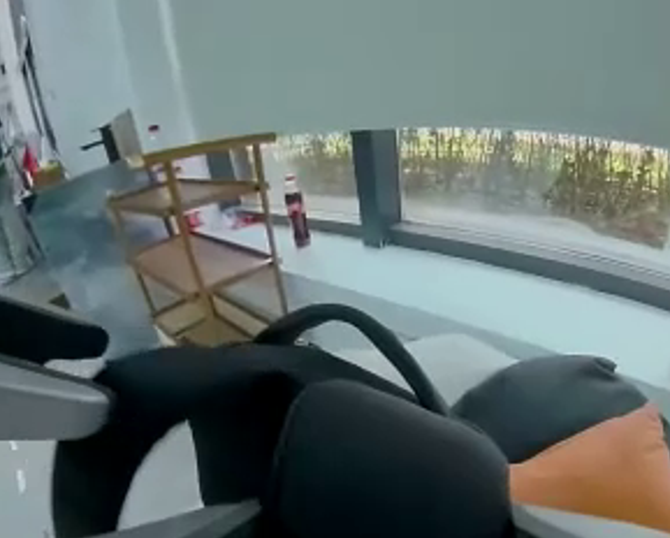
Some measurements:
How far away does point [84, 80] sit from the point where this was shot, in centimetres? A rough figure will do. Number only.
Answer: 182
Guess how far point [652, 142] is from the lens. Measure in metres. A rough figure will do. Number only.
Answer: 0.53
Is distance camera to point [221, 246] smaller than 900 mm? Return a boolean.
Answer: False
